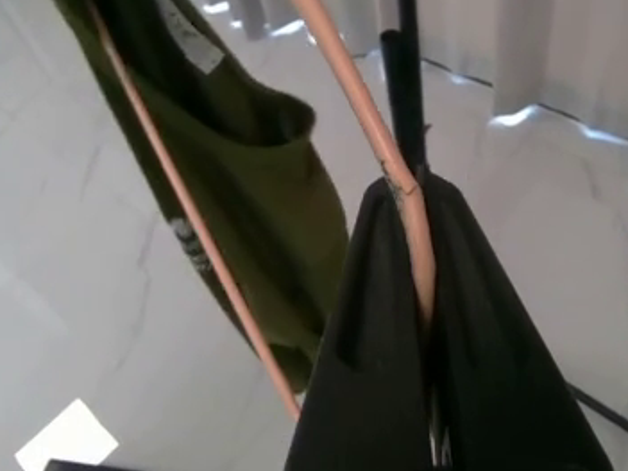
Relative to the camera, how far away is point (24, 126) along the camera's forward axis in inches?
74.30

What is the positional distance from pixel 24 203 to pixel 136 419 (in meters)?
0.79

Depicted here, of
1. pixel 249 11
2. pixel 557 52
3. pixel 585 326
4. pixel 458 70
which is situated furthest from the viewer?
pixel 249 11

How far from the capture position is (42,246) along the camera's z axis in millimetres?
1559

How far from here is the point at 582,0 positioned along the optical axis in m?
1.20

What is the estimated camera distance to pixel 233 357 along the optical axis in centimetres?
127.2

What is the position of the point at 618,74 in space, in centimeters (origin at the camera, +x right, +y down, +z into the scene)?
(70.2, -37.1, 125.8)

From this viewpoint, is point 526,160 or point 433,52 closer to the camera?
point 526,160

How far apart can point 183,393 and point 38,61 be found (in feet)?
4.84

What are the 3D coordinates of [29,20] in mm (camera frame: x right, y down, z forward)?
(-1115, -848, 2312)

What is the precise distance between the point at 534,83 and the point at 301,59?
2.488 ft

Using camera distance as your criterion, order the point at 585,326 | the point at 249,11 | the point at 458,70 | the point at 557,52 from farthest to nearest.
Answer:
the point at 249,11, the point at 458,70, the point at 557,52, the point at 585,326

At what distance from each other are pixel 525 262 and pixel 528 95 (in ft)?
1.57

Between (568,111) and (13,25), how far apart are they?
2.09m

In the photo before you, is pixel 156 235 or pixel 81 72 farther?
pixel 81 72

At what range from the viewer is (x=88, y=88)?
6.446 feet

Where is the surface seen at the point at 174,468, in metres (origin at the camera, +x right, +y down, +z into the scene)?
(-0.263, 0.443, 1.149)

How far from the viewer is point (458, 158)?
147.5cm

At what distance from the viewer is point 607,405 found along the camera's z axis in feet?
3.44

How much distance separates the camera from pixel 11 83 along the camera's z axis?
2.05 meters

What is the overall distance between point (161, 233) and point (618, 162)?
45.76 inches

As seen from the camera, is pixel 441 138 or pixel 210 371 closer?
pixel 210 371

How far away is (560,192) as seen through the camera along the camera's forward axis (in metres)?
1.34
